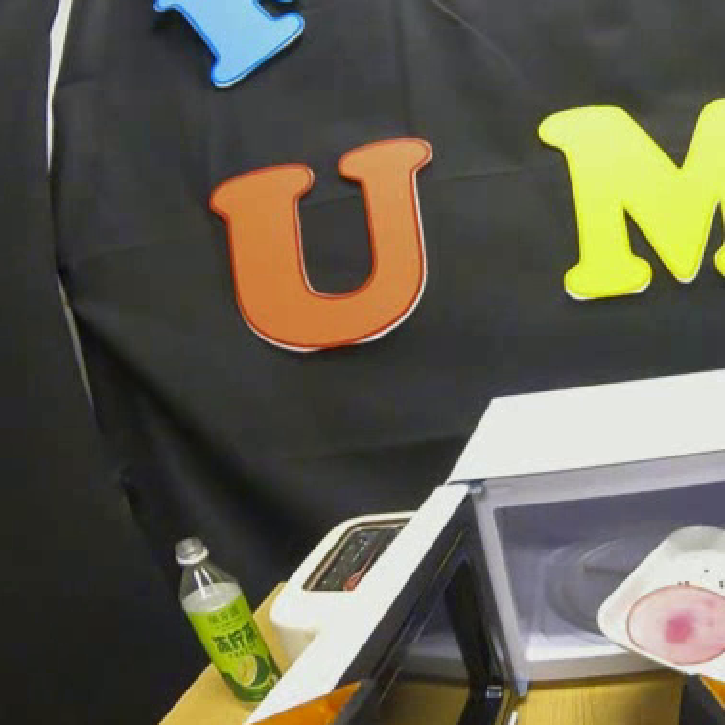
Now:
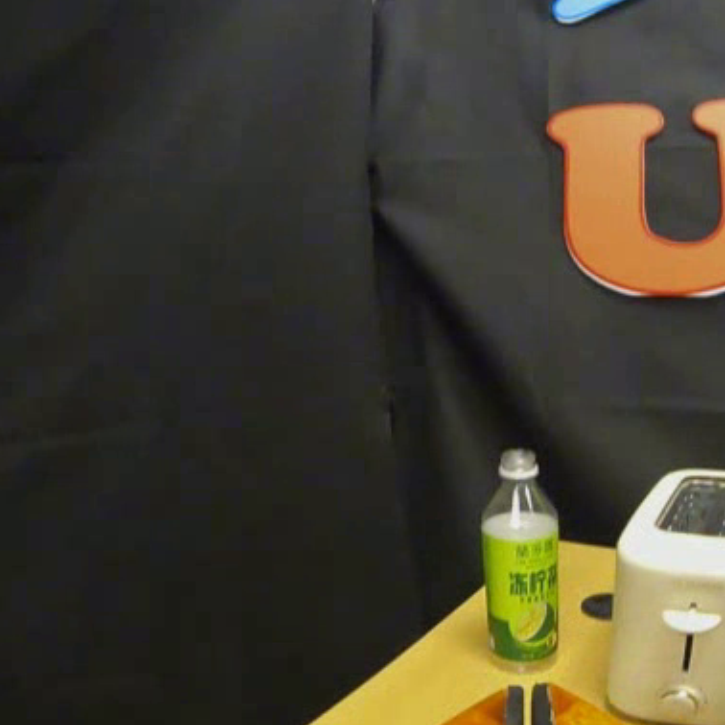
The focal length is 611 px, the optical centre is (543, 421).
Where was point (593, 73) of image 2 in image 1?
[250, 136]
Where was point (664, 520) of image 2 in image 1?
[320, 575]
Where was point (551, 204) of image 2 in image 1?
[223, 276]
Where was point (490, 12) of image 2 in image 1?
[156, 87]
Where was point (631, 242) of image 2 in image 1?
[296, 302]
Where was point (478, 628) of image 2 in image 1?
[218, 679]
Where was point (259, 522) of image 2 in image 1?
[51, 614]
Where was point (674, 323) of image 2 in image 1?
[352, 369]
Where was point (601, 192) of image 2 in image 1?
[263, 258]
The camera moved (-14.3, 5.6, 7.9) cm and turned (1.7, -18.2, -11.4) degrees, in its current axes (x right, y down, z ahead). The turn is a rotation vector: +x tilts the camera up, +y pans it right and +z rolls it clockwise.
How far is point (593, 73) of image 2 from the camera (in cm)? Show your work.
In image 1: (250, 136)
Lens distortion: too large to triangulate
Estimated depth ≈ 67.4 cm
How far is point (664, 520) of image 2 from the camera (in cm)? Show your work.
In image 1: (320, 575)
Lens distortion: too large to triangulate
Estimated depth ≈ 40.5 cm
